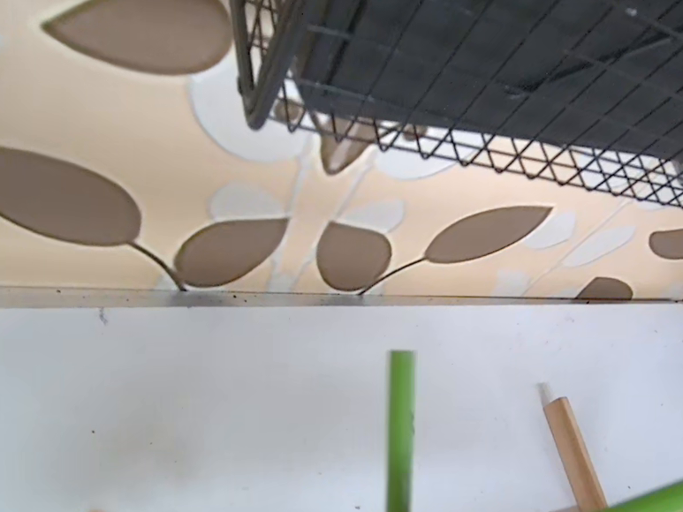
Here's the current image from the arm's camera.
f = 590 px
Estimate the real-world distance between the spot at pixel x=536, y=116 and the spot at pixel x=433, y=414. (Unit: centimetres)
38.5 cm.
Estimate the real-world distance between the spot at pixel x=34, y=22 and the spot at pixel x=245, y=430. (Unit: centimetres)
26.7 cm.
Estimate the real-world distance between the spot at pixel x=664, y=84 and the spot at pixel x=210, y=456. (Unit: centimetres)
36.8 cm.
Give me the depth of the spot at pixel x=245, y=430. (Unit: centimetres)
44.0 cm.
